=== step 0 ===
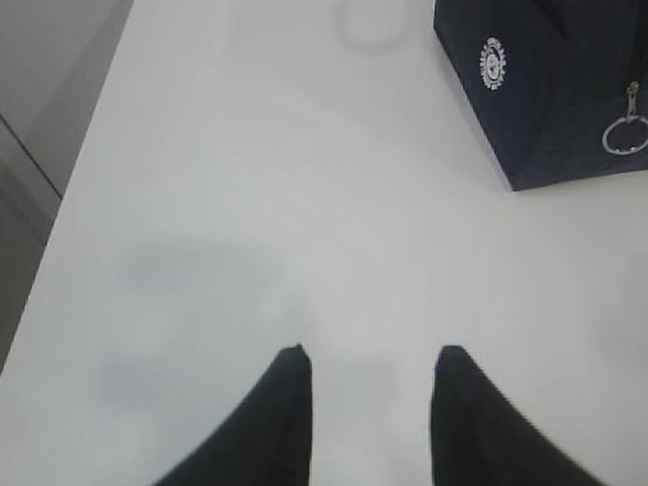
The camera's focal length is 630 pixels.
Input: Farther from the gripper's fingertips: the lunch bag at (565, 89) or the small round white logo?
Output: small round white logo
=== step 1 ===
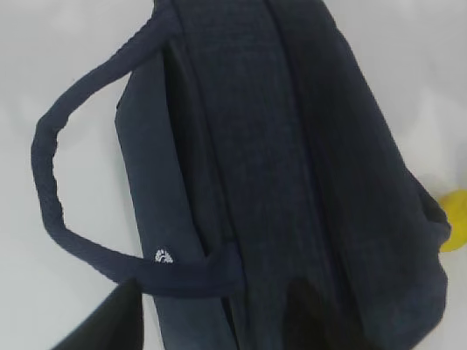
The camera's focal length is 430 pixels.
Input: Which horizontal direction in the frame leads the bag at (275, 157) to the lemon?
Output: right
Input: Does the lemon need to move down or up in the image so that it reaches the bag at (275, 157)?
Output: up
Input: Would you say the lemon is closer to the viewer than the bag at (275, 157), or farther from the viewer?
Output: farther
